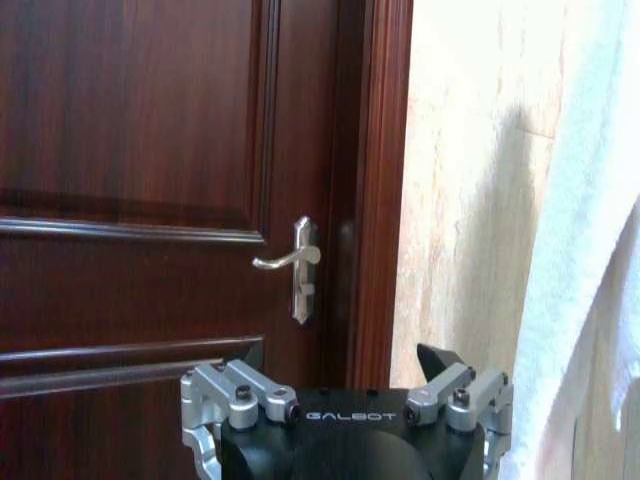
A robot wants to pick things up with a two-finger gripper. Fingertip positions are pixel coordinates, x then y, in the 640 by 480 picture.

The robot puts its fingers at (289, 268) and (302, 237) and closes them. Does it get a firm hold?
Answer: Yes

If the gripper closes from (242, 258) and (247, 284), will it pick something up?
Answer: No

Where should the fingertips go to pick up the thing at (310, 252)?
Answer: [[283, 242], [285, 269]]

